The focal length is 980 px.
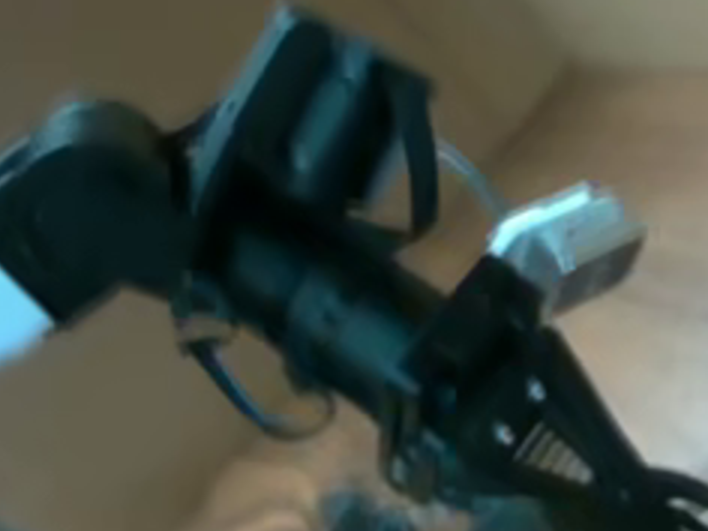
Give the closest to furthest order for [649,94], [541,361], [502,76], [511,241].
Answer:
[541,361]
[511,241]
[649,94]
[502,76]

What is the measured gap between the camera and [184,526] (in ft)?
3.562

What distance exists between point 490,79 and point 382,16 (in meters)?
0.153

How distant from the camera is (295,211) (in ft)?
1.233

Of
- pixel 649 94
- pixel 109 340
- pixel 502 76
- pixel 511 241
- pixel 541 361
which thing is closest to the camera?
pixel 541 361

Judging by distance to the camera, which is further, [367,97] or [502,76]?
[502,76]

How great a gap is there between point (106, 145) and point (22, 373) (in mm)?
716

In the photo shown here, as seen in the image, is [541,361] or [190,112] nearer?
[541,361]

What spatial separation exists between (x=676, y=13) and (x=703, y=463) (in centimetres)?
44.9

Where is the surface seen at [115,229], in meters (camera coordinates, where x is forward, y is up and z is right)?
(0.354, 0.014, -0.083)

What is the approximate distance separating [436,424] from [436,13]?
80.6 cm

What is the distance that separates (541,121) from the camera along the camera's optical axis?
1094mm

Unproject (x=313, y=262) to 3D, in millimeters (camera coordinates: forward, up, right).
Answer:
(369, 2, -14)

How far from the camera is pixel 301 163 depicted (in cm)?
36.8

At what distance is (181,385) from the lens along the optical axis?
106.6cm

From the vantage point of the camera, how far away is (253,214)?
37.5 cm

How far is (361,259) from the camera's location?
37.0 cm

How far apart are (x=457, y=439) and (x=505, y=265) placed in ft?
0.206

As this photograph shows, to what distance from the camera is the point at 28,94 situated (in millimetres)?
938

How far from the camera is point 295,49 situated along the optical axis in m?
0.361

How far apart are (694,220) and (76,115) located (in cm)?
57.3

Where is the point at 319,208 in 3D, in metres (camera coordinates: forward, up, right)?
(0.374, 0.022, -0.012)

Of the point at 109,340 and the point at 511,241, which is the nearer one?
the point at 511,241
